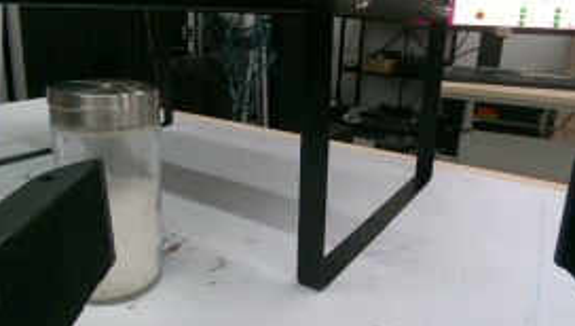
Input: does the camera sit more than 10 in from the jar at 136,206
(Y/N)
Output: N
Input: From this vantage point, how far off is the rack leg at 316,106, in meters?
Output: 0.210 m, roughly.
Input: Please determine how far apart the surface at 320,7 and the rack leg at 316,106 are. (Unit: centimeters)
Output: Looks like 4.4 cm.
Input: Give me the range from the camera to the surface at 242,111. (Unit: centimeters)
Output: Roughly 254.5 cm from the viewpoint.
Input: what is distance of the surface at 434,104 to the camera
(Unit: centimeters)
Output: Roughly 38.7 cm from the viewpoint.
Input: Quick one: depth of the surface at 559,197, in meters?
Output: Its depth is about 0.370 m.
